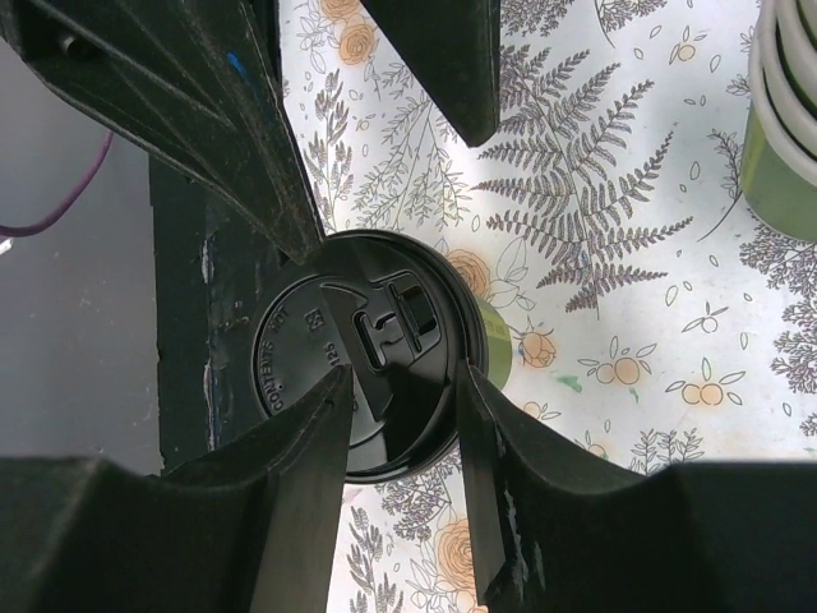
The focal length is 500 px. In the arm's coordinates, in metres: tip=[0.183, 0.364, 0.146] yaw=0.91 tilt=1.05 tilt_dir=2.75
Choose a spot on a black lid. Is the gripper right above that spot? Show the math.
Black lid: at (378, 305)
Where the gripper would land: (415, 376)
Offset right in the picture ≈ -0.014 m
Offset up in the picture ≈ 0.022 m
Picture right, in the arm's axes = (cos(yaw), sin(yaw)) = (cos(0.91), sin(0.91)) = (0.614, 0.790)
Picture up, in the arm's axes = (-sin(yaw), cos(yaw)) = (-0.790, 0.614)
Move = offset right * picture right + offset up * picture up = -0.014 * (0.614, 0.790) + 0.022 * (-0.790, 0.614) = (-0.026, 0.002) m
Goal = tip + move = (0.183, 0.364) + (-0.026, 0.002) = (0.157, 0.366) m
Distance to move = sqrt((-0.026)^2 + 0.002^2) = 0.026 m
Lined up (within 0.02 m)? 0.026 >= 0.02, so no
